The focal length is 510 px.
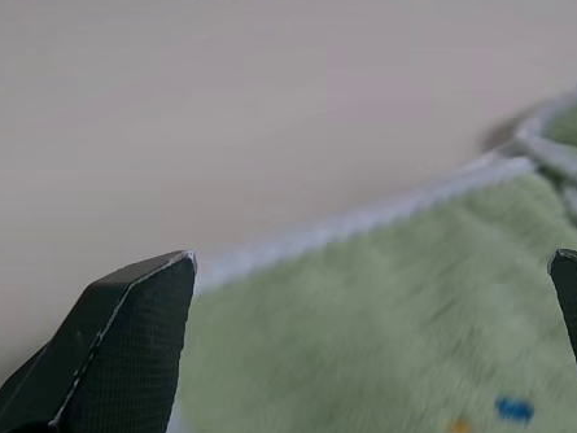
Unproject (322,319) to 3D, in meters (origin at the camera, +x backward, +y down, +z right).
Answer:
(-0.161, 0.033, 0.011)

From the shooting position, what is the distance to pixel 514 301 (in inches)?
6.80

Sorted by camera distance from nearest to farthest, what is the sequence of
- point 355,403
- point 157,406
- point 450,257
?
point 157,406, point 355,403, point 450,257

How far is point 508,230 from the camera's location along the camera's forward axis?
200 millimetres

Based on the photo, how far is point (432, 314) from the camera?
166mm

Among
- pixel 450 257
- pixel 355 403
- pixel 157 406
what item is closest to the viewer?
pixel 157 406

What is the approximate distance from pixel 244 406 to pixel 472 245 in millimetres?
106

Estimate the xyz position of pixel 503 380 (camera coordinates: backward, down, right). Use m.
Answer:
(-0.150, 0.050, 0.066)

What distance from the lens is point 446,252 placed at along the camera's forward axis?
0.612 ft

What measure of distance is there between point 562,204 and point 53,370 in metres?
0.21

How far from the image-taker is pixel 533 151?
23.2cm

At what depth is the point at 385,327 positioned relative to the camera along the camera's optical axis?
161 mm

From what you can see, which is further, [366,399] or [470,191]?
[470,191]

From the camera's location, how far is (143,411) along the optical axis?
0.250 ft

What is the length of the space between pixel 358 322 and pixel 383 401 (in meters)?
0.03

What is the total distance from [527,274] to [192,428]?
129mm

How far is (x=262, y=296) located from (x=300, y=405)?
3.8 centimetres

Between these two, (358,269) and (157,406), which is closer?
(157,406)

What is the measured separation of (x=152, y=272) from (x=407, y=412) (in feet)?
0.30

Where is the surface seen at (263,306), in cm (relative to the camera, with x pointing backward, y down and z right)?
(-16.2, 2.9, -0.7)

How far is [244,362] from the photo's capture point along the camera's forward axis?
0.15 m

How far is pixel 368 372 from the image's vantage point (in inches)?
5.85
